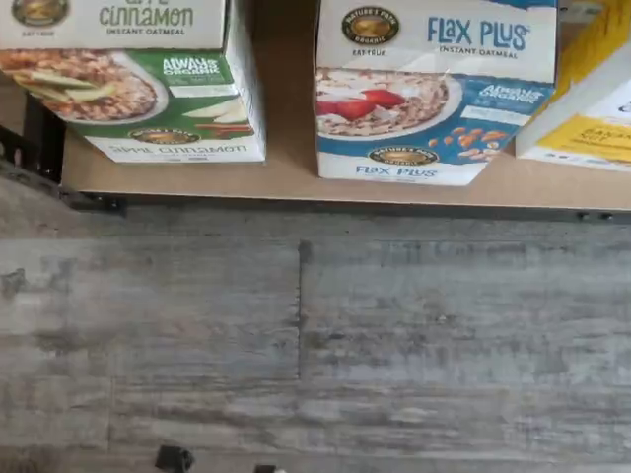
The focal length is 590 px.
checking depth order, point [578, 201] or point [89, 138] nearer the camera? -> Point [89, 138].
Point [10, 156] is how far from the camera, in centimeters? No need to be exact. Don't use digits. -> Forty-five centimetres.
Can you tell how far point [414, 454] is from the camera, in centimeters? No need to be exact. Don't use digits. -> Fifty-six centimetres.
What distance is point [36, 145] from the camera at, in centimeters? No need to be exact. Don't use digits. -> Forty-seven centimetres.
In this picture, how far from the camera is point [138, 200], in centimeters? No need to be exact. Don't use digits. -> Fifty-five centimetres.
